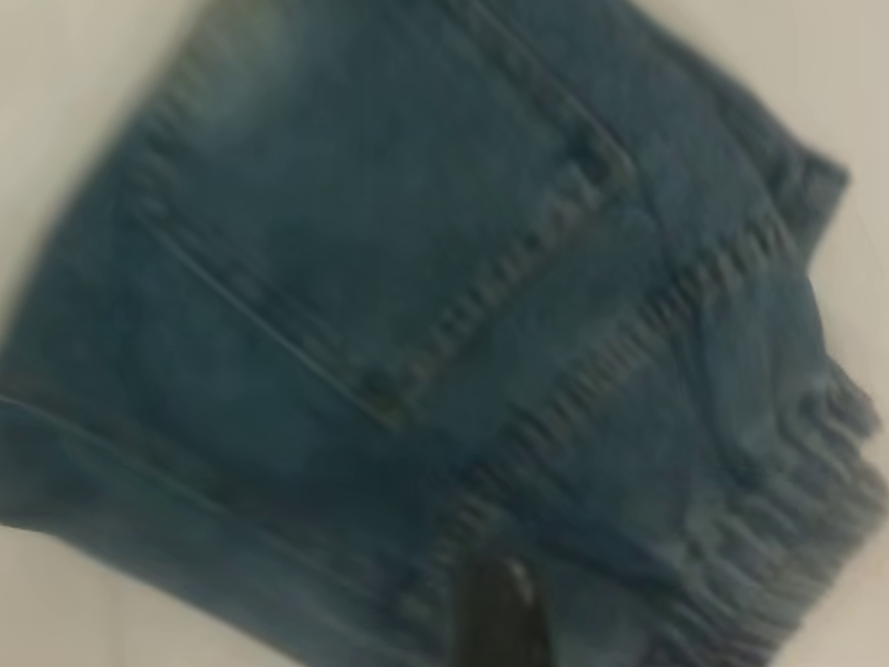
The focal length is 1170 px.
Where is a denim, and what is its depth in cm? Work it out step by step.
Position in the image: (426, 283)
Endpoints: (126, 128), (853, 551)
Apparent span = sqrt((853 - 126)**2 + (551 - 128)**2) = 841 px
True span ~ 29.2 cm
Distance from the camera = focal length * true span / apparent span = 1170 * 29.2 / 841 = 40.6 cm
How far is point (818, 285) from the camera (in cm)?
41.0
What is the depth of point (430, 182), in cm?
39.4
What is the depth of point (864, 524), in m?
0.415
